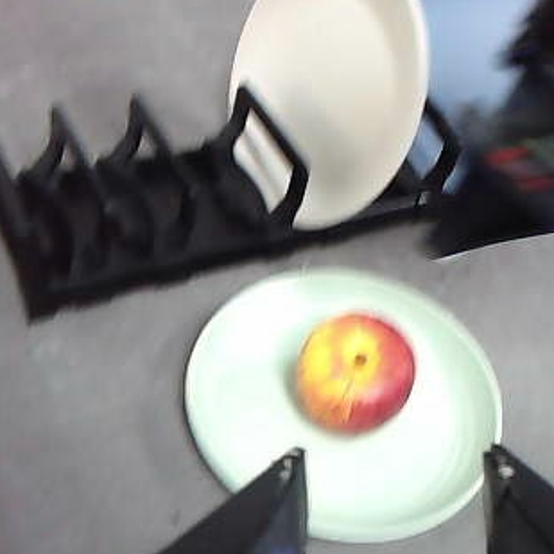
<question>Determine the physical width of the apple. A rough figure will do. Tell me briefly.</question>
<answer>7 cm wide.</answer>
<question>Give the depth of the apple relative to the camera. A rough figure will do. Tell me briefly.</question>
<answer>Estimated at 47 cm.</answer>
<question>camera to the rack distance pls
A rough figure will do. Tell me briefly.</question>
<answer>56 cm, roughly.</answer>
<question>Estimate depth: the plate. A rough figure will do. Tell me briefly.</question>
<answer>It's roughly 50 cm from the lens.</answer>
